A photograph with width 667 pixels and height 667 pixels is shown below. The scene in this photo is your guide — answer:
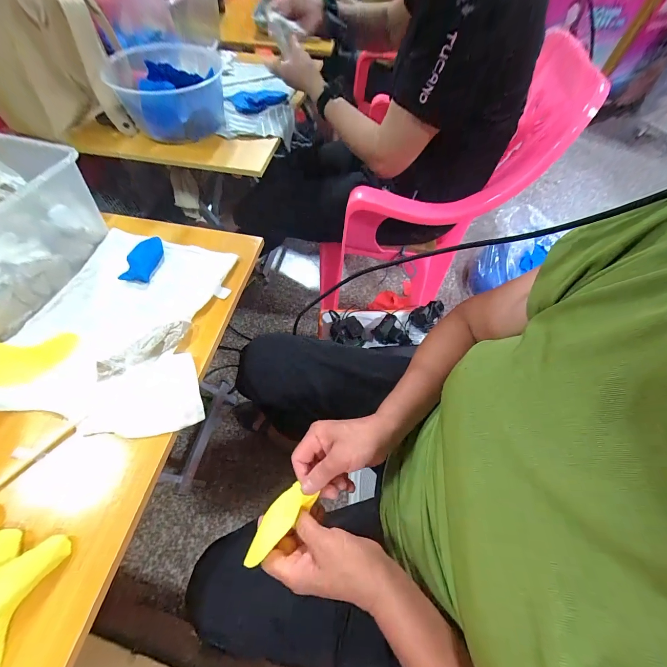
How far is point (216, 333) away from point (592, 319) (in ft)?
1.408

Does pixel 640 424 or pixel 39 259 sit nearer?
pixel 640 424

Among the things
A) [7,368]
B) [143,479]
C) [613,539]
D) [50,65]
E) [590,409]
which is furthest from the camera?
[50,65]

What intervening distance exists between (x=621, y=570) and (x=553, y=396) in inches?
3.60

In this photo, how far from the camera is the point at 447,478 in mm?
249

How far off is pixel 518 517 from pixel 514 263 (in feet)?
3.623

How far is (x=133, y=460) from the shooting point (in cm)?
35.3

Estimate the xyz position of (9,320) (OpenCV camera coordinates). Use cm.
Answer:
(-45.6, -1.8, 41.4)

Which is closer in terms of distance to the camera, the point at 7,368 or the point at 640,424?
the point at 640,424

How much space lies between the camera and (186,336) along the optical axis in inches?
16.76

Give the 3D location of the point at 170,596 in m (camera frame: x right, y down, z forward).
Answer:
(-0.360, 0.582, 0.651)

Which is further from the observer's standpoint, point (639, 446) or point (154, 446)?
point (154, 446)

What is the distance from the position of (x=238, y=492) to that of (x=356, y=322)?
20.98 inches

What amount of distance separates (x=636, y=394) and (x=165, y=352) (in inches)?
18.66

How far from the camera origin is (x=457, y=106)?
22.41 inches

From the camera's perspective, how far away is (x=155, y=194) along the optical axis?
0.793 meters

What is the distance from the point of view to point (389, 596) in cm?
25.2

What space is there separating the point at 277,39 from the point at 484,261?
0.913m

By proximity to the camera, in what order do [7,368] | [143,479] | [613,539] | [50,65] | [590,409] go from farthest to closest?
[50,65], [7,368], [143,479], [590,409], [613,539]

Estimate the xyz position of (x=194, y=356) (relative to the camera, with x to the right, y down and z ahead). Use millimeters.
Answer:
(-195, 33, 415)

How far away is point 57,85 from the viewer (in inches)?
22.39

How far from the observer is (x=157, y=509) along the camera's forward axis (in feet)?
2.416

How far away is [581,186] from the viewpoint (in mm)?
1533
